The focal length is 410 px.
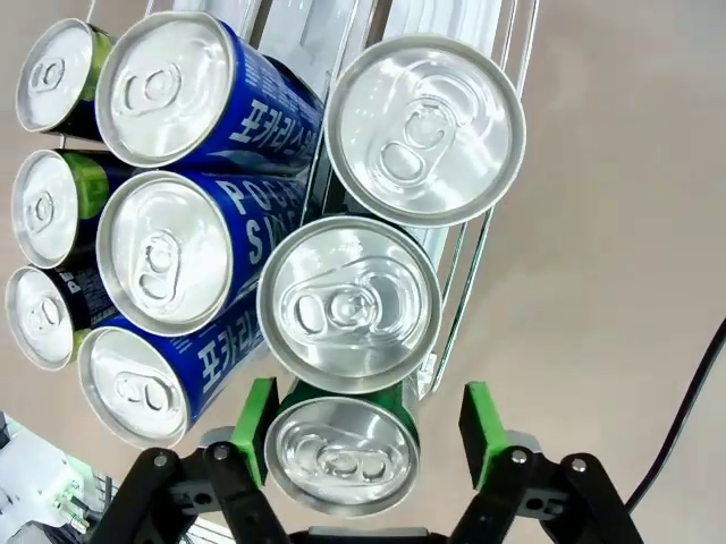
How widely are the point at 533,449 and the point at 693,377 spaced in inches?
10.45

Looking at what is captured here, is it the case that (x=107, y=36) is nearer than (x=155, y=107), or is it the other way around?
(x=155, y=107)

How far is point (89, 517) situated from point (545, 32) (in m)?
0.868

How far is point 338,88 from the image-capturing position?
3.98 inches

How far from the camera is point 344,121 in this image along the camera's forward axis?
0.349 ft

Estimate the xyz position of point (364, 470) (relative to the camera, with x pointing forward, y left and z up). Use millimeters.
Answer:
(129, -1, -64)

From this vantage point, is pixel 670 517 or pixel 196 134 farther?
pixel 670 517

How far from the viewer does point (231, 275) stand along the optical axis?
11.5 centimetres

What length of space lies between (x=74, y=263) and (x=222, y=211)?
10.2 cm

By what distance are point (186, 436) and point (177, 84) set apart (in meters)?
0.293

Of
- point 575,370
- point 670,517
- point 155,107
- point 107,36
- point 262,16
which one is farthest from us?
point 670,517

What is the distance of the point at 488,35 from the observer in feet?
0.680

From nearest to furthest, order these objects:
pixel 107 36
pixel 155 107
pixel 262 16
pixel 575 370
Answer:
pixel 155 107, pixel 107 36, pixel 262 16, pixel 575 370

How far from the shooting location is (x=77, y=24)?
115 millimetres

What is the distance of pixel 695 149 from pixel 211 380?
0.329 metres

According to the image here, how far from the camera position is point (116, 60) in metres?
0.102

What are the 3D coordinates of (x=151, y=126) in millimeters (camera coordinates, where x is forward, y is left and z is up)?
(108, 65, 48)

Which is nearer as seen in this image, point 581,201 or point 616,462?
point 581,201

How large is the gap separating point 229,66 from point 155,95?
0.083 feet

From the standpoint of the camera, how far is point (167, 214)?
0.113m

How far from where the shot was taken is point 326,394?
0.122 metres

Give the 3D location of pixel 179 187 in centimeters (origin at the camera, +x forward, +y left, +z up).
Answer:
(11.2, 5.5, 2.8)

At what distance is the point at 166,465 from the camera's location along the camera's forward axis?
0.296ft
